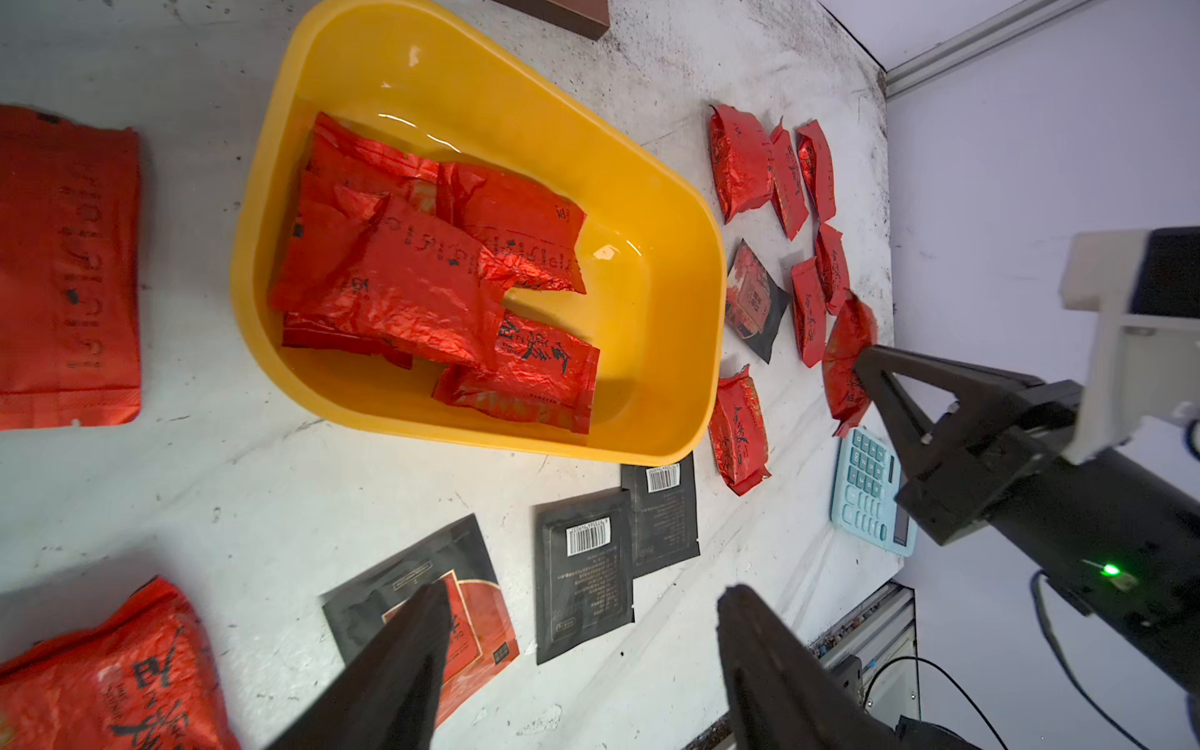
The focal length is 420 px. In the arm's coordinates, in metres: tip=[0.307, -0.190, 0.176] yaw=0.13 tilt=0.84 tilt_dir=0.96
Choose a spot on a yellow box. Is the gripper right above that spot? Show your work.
Yellow box: pixel (385, 64)
Spot straight below the gripper: (409, 501)
Gap right in the picture ≈ -0.029 m
Gap up in the picture ≈ 0.186 m
Picture right, in the arm's axes = (cos(yaw), sin(yaw)) = (cos(0.13), sin(0.13)) = (0.992, 0.130)
Picture up, in the arm's axes = (-sin(yaw), cos(yaw)) = (-0.130, 0.992)
Move = gap right × picture right + gap up × picture up = -0.029 × (0.992, 0.130) + 0.186 × (-0.130, 0.992) = (-0.053, 0.181) m
Target = tip + move = (0.307, -0.190) + (-0.053, 0.181) = (0.254, -0.009) m
Distance to move = √((-0.053)² + 0.181²) = 0.189 m
Lined up (within 0.02 m)? 0.189 ≥ 0.02, so no
